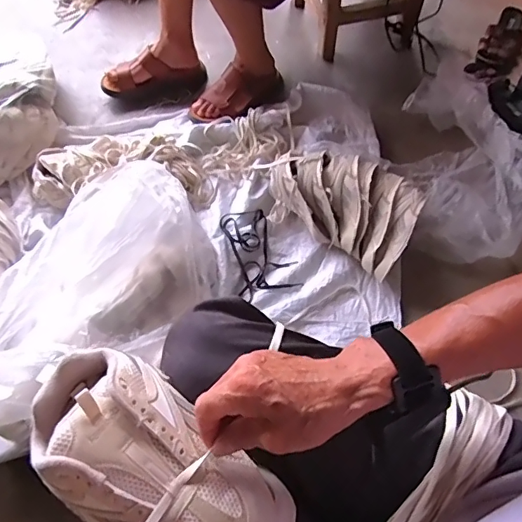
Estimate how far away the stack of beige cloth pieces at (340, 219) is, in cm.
102.6
